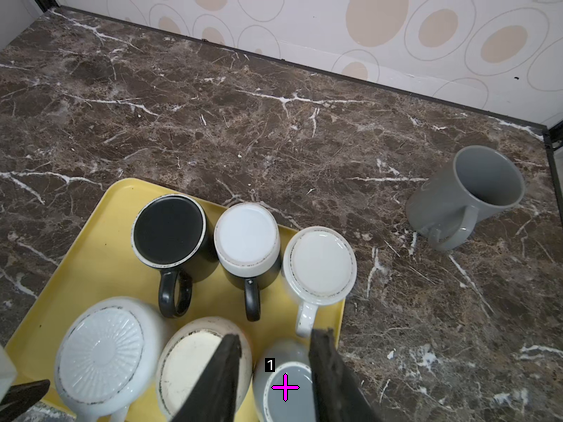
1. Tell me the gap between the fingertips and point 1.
approx 13.7 centimeters
